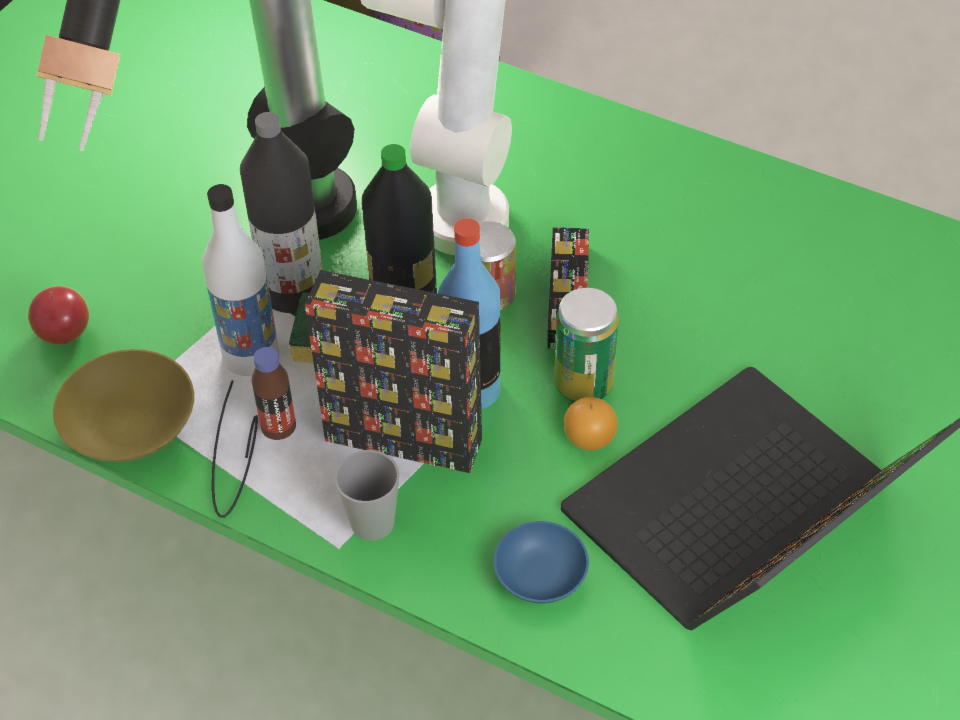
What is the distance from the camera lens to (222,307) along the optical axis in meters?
2.053

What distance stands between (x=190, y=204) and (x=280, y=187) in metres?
0.361

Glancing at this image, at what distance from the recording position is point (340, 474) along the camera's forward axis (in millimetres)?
1942

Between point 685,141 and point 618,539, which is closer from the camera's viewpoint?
point 618,539

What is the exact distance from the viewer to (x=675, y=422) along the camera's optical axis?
2.082 meters

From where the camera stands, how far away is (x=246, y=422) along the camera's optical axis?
2105mm

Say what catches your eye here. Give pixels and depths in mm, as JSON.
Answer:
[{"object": "box", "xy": [397, 369], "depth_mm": 1924}]

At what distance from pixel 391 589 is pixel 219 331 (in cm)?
41.7

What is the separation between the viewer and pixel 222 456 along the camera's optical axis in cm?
207.1

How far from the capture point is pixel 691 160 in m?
2.403

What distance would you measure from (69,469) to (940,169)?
1.920m

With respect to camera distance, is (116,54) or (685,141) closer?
(116,54)

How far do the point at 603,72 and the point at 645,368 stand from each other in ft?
5.628

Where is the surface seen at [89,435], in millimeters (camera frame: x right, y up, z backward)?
(-499, -96, -2085)

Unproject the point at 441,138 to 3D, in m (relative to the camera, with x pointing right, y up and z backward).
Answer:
(-0.051, 0.293, -2.160)

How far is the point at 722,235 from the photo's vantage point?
2.306 metres

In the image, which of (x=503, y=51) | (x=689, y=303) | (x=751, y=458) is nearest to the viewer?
(x=751, y=458)

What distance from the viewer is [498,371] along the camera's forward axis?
2089 millimetres
